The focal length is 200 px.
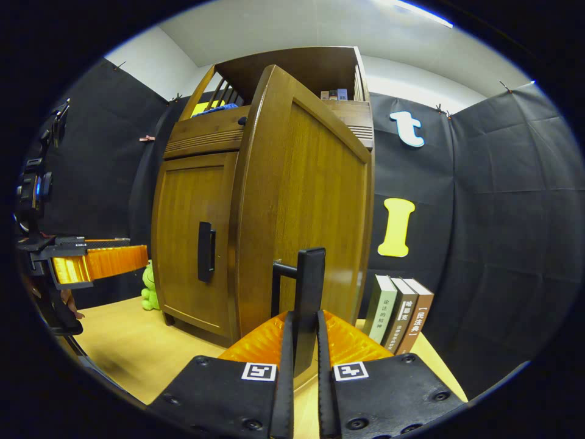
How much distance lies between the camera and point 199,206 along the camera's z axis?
1.467 feet

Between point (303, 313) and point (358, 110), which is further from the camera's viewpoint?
point (358, 110)

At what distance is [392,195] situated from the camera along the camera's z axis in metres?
0.873

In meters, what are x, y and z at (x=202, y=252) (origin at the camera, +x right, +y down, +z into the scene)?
(-0.203, 0.083, 0.400)

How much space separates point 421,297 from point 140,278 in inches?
43.09

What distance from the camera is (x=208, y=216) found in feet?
1.442

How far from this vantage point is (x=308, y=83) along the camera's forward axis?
2.346 ft

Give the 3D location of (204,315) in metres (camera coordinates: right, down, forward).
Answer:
(-0.249, 0.298, 0.442)

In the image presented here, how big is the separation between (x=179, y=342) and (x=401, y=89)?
6.435ft

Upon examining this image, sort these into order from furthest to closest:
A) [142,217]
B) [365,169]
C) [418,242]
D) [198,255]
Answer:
1. [142,217]
2. [418,242]
3. [198,255]
4. [365,169]

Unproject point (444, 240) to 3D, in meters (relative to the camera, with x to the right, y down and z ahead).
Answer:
(0.797, 0.121, 0.798)

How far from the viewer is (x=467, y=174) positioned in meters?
0.679

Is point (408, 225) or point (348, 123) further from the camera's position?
point (408, 225)

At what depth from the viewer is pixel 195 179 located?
453 mm

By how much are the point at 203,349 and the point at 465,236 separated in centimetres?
121.5

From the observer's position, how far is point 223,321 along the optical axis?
425 millimetres

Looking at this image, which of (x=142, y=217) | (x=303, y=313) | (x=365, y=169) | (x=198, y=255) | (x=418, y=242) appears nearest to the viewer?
(x=303, y=313)

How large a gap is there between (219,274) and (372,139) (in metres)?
0.484

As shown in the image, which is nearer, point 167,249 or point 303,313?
point 303,313

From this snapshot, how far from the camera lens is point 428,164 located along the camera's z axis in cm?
81.9

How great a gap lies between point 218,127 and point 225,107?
12.1 centimetres

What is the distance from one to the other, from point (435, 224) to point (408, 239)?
18.1cm

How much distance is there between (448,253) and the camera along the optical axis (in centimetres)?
78.0
